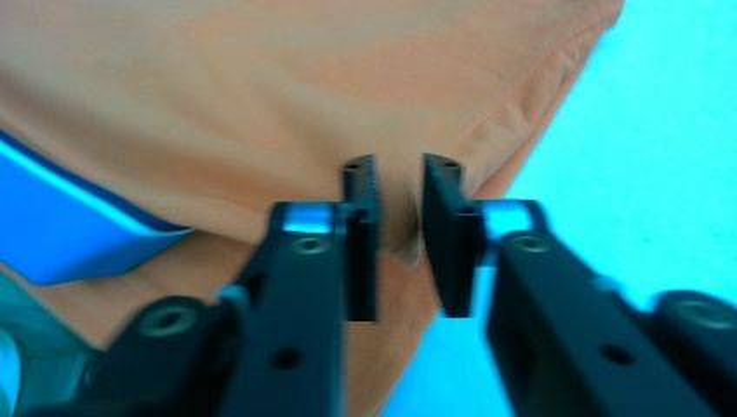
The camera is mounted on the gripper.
**Question:** If I drew a straight line from the surface at (649, 284) to the surface at (216, 197), how long would it be? (in centimeters)
**Answer:** 17.6 centimetres

**Question:** If I drew a straight line from the surface at (164, 311) to the surface at (497, 322), how long would it be? (in centimeters)
**Answer:** 6.2 centimetres

**Question:** If I drew a straight line from the surface at (233, 240) to the surface at (355, 390), how long would it be? (in centimeters)
**Answer:** 7.7 centimetres

**Question:** How much distance separates the camera from the surface at (649, 284)? (in centimeters)
**Answer:** 14.3 centimetres

**Question:** Which lies at a shorter distance from the camera: the surface at (164, 311) or the surface at (233, 240)?
**Answer:** the surface at (164, 311)

